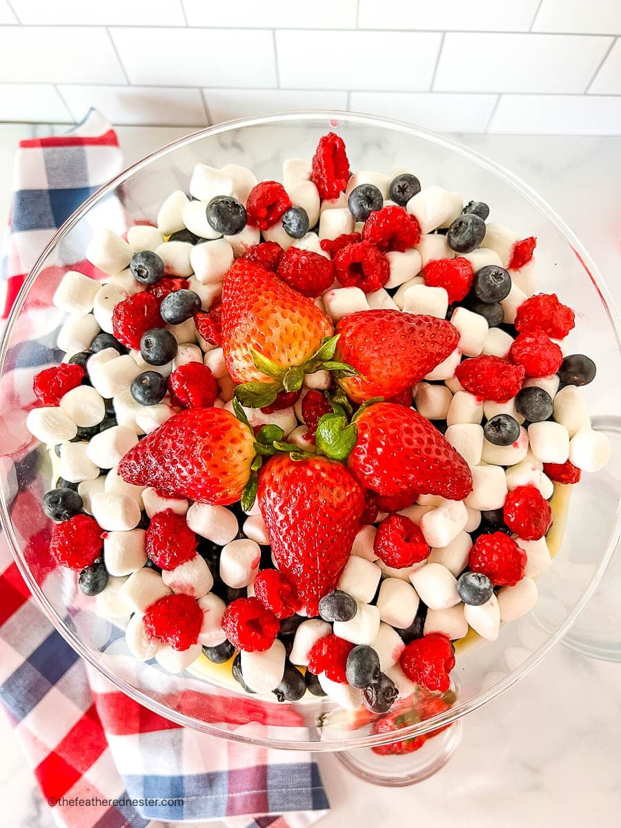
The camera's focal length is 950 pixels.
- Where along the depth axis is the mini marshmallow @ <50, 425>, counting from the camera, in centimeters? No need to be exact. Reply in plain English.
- Seen from the camera, the mini marshmallow @ <50, 425> lies at a depth of 31 centimeters.
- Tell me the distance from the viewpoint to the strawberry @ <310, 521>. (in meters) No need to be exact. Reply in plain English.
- The z-distance from the camera to the strawberry @ <310, 521> is 0.27 meters.
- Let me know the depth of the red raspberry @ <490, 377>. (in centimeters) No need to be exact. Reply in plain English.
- The distance between the lens and the red raspberry @ <490, 377> is 30 centimeters.
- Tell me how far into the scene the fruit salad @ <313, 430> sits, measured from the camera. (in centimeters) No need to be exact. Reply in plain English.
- The fruit salad @ <313, 430> is at a depth of 30 centimeters.
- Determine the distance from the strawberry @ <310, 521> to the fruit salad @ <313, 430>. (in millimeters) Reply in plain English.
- The segment joining the strawberry @ <310, 521> and the fruit salad @ <313, 430> has a length of 35 millimeters.
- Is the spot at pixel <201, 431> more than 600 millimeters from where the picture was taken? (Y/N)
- N
